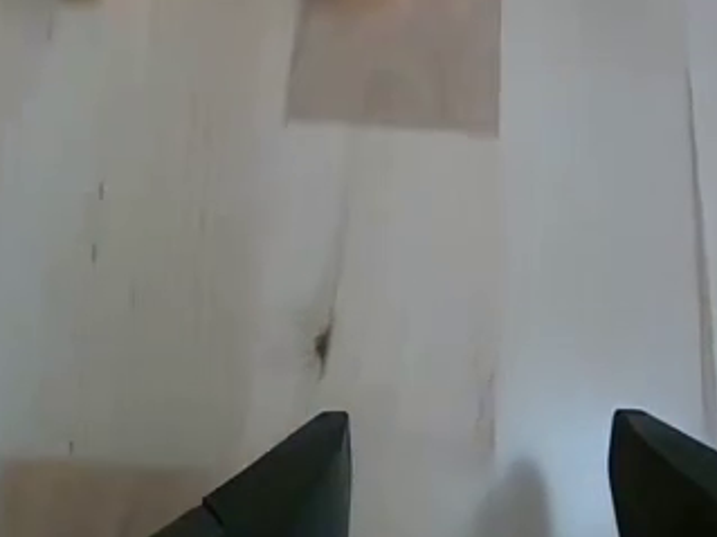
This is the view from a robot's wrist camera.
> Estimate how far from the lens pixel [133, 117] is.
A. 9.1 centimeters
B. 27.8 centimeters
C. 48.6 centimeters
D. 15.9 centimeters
D. 15.9 centimeters
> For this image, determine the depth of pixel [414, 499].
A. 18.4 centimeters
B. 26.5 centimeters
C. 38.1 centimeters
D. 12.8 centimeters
D. 12.8 centimeters
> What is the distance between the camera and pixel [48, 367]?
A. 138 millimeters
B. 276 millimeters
A. 138 millimeters
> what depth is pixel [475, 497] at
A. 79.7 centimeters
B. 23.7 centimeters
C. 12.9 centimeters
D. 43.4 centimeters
C. 12.9 centimeters
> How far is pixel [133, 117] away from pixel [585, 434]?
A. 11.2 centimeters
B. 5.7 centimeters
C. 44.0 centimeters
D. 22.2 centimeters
A. 11.2 centimeters
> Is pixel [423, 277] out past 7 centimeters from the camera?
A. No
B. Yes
B. Yes
